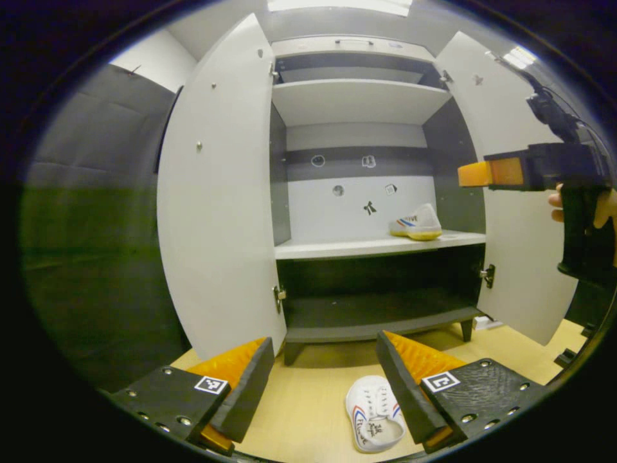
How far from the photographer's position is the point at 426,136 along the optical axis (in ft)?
1.831

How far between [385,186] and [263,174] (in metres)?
0.397

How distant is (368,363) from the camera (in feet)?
1.239

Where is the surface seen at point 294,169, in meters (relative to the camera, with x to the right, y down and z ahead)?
(-0.046, -0.221, 0.620)

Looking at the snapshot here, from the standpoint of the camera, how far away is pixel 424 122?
545 mm

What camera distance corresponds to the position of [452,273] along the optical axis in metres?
0.485

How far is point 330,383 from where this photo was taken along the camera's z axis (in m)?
0.325

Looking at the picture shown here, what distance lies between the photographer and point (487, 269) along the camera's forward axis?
1.058 ft

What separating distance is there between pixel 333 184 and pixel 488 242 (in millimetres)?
474

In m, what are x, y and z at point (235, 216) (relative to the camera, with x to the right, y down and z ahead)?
(-0.101, -0.024, 0.270)

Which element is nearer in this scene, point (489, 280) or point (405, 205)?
point (489, 280)

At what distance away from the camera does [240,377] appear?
0.278 ft

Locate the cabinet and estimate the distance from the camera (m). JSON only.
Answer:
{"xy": [357, 103], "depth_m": 0.484}

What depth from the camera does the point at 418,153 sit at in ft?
1.892

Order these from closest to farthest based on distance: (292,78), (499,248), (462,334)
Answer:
(499,248) → (462,334) → (292,78)

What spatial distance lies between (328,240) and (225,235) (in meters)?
0.416

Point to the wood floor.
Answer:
[312,411]

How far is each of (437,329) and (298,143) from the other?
78.1cm

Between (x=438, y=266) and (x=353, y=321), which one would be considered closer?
(x=353, y=321)
